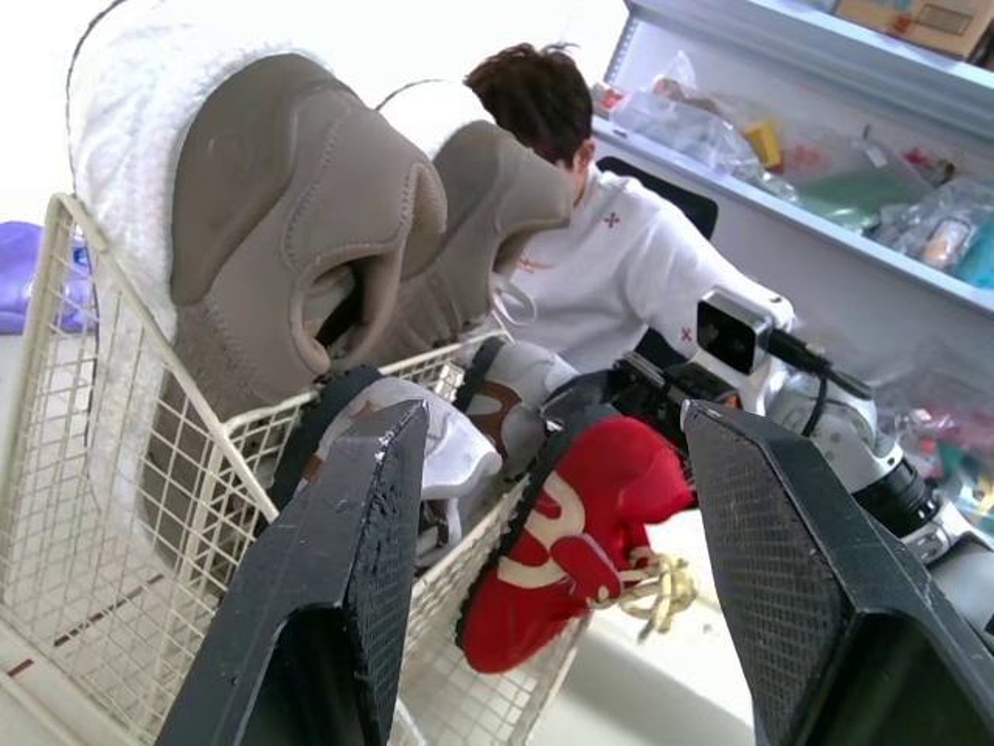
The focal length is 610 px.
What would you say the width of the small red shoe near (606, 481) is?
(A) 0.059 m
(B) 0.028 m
A
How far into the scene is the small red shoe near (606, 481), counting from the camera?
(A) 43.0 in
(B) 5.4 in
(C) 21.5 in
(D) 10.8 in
D
